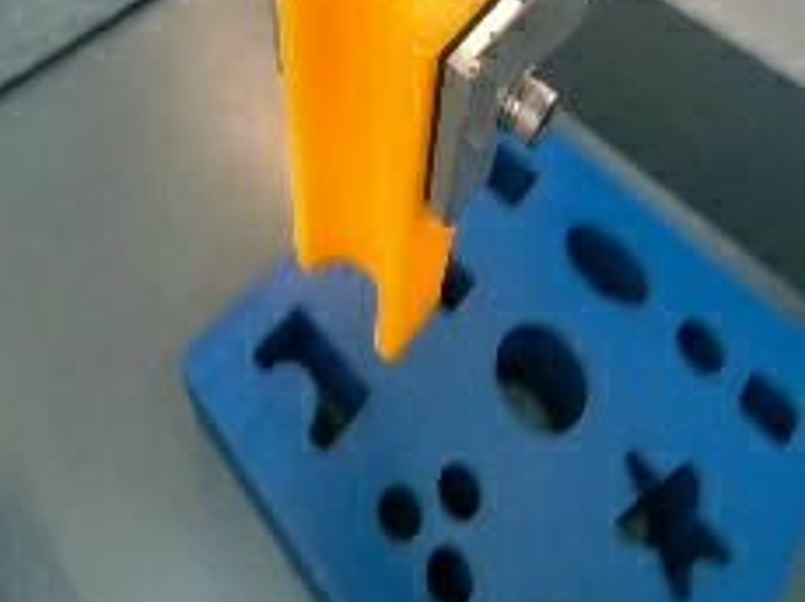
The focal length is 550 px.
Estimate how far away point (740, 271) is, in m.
0.345
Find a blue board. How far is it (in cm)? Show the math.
Position in the image: (589, 460)
Endpoints: (320, 595), (766, 305)
Apparent span = √((766 - 320)² + (595 - 305)²) = 532 px
True span ≈ 24.5 cm
Depth = focal length × true span / apparent span = 550 × 24.5 / 532 = 25.3 cm
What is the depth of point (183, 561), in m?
0.259
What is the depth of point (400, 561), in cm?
21.5
